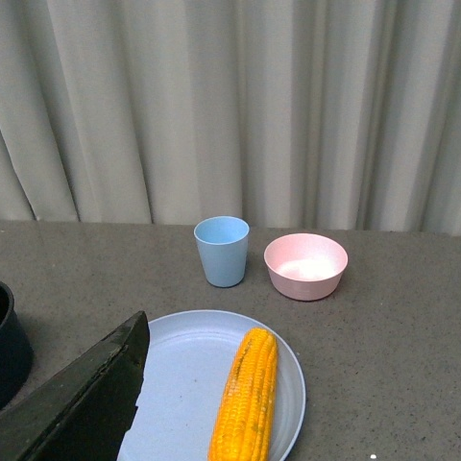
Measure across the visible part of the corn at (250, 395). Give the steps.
Actual size ≈ 4.8 cm
Edges: (224, 392), (275, 399)
Size in pixels = √((275 − 224)² + (399 − 392)²) = 51 px
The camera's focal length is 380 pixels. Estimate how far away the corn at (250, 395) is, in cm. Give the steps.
Distance from the camera = focal length × actual size ÷ size in pixels = 380 × 4.8 ÷ 51 = 35.8 cm
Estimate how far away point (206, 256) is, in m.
0.53
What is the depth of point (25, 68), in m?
0.59
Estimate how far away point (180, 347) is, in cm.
45.2
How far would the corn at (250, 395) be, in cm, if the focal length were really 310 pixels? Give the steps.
Distance from the camera = focal length × actual size ÷ size in pixels = 310 × 4.8 ÷ 51 = 29.2 cm
